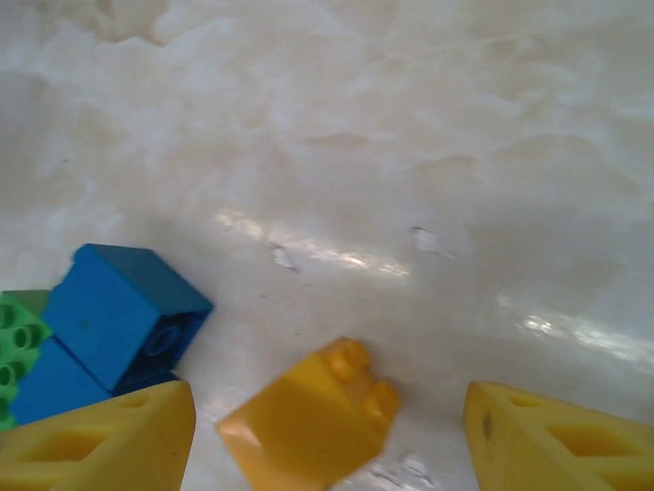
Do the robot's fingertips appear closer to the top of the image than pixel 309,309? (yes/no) No.
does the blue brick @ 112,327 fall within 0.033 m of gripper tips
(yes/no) No
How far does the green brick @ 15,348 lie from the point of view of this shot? Maybe 0.151 m.
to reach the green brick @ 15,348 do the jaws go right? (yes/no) No
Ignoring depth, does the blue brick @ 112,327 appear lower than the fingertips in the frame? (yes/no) No.
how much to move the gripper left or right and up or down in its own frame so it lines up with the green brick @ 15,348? Go 0.119 m left and 0.027 m down.
